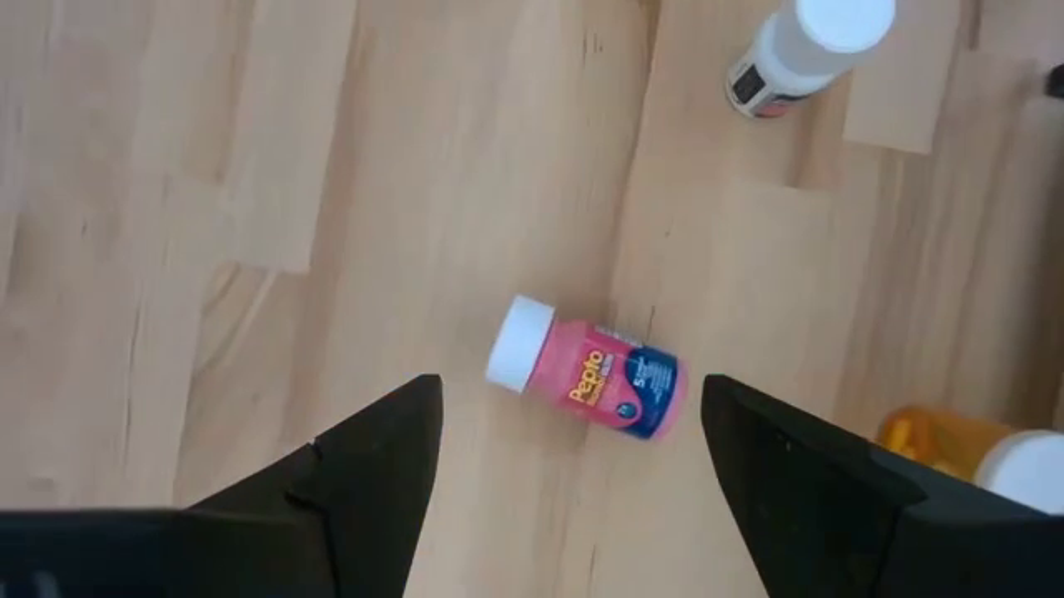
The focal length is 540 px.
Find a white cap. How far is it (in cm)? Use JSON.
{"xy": [529, 316], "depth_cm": 21.3}
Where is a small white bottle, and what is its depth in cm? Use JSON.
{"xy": [818, 34], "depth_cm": 17.9}
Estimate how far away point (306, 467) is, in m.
0.066
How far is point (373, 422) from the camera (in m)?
0.081
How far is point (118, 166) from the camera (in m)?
0.247
